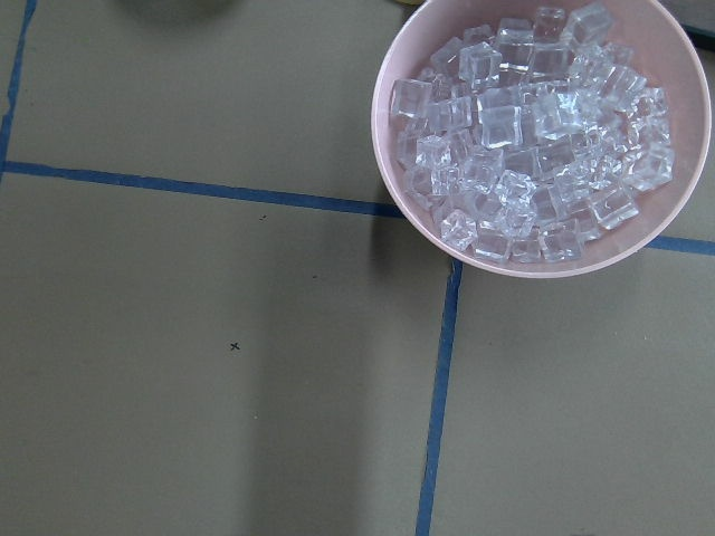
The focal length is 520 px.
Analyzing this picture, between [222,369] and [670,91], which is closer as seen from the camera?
[670,91]

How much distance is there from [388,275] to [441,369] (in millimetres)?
85

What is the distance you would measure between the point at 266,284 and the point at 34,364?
8.29 inches

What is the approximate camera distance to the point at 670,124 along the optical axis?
335mm

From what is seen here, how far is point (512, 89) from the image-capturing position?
35.3cm

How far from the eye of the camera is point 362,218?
0.422 metres

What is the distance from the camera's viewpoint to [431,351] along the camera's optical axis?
0.407 meters

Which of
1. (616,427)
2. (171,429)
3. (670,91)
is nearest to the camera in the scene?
(670,91)

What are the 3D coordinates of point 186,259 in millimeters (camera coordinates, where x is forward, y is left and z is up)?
(432, 145, 6)

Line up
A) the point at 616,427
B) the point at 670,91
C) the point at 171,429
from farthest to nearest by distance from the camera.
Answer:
1. the point at 171,429
2. the point at 616,427
3. the point at 670,91

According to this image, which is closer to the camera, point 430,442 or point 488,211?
point 488,211

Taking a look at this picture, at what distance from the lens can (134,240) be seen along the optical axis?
43.7cm

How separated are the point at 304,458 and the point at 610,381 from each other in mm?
244

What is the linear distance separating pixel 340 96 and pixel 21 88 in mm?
287

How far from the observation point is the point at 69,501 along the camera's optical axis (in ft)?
1.387

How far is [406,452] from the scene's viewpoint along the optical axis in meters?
0.402

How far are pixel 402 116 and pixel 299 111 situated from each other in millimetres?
108

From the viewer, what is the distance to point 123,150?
17.53 inches

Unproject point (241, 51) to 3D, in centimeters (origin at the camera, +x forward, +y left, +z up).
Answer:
(44.3, 10.0, 18.4)

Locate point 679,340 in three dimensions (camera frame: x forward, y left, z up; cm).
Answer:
(39.2, -24.4, -5.6)

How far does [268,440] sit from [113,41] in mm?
370

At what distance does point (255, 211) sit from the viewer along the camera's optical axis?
43.0cm

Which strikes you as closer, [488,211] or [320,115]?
[488,211]
